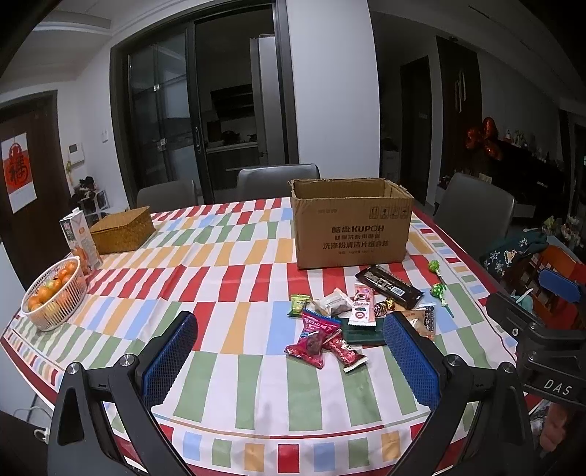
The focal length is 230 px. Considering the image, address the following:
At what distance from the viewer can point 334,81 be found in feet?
3.897

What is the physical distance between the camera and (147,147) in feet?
5.015

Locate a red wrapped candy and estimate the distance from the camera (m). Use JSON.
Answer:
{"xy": [313, 338], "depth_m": 0.285}

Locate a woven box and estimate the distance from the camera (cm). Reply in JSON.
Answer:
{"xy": [122, 230], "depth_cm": 55.9}

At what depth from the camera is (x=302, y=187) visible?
0.511 metres

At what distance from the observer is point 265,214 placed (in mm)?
739

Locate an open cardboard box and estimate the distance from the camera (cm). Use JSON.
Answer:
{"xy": [351, 223], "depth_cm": 40.2}

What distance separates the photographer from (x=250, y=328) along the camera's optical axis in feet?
1.109

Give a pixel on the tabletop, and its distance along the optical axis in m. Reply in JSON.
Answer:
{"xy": [227, 373], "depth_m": 0.268}

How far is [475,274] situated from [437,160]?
252.4cm

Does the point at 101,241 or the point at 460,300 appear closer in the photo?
the point at 460,300

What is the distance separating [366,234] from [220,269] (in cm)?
31.5

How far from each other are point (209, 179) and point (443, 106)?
2.618 metres

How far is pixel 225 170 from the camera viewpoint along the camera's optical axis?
3440 millimetres

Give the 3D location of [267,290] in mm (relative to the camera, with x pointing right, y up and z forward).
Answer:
(-43, -77, 416)

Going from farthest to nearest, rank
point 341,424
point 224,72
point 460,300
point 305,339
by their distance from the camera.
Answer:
1. point 224,72
2. point 460,300
3. point 305,339
4. point 341,424

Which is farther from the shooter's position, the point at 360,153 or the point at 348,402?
the point at 360,153

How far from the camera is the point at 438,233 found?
1.803 feet

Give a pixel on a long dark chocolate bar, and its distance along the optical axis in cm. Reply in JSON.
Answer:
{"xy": [392, 286], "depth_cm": 37.4}

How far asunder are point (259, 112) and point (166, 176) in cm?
95.6

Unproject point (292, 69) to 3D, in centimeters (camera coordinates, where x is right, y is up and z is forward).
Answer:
(1.4, 119.9, 115.4)

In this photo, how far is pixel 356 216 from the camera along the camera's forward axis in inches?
15.50

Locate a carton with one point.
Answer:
[78,238]
